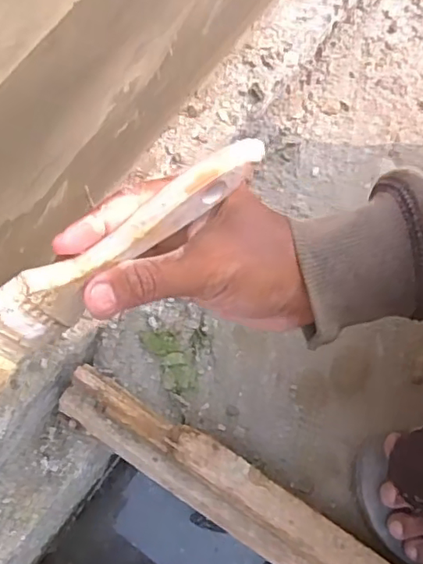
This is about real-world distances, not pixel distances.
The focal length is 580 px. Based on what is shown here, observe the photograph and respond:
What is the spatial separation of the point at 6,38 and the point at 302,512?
0.362 m

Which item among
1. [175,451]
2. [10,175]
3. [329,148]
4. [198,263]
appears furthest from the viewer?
[329,148]

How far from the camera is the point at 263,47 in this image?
54.4 cm

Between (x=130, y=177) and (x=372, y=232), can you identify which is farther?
(x=130, y=177)

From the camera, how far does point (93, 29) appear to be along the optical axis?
32.5cm

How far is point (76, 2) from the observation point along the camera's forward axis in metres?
0.296

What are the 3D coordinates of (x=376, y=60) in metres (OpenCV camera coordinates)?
(0.166, -0.224, 0.618)

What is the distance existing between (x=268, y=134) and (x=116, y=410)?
295 mm

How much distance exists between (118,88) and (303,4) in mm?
256

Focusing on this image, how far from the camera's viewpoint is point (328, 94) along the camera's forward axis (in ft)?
1.949

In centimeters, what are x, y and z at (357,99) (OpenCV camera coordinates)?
(14.4, -18.1, 60.2)

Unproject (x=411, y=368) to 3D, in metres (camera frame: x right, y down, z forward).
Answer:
(0.174, 0.076, 0.521)

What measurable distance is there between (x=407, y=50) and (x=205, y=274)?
47.1cm

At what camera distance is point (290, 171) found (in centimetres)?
57.1

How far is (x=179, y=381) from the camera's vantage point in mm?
494

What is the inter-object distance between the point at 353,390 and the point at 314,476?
0.080m

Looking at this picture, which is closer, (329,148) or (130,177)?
(130,177)

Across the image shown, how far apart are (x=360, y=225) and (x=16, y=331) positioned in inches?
6.98

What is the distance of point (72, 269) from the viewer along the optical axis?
0.272 metres

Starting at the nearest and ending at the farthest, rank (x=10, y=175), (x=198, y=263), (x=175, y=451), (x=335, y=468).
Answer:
(x=198, y=263) → (x=10, y=175) → (x=175, y=451) → (x=335, y=468)

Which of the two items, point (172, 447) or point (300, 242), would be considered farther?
point (172, 447)

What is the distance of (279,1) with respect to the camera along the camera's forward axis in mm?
559

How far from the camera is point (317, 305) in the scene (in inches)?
11.87
